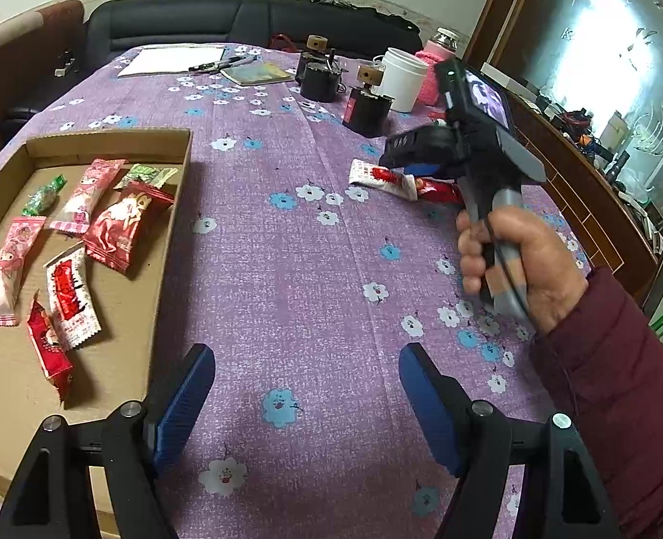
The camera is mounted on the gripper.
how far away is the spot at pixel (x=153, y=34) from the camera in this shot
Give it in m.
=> Roughly 0.879 metres
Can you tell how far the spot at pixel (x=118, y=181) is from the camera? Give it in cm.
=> Roughly 20.8 centimetres
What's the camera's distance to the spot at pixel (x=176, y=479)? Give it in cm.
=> Roughly 11.1 centimetres
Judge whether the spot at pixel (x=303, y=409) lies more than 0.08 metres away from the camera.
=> Yes
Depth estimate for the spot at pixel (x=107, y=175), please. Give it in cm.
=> Roughly 19.1 centimetres
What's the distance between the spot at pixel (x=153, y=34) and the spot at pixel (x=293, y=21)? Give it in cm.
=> Roughly 65.3 centimetres
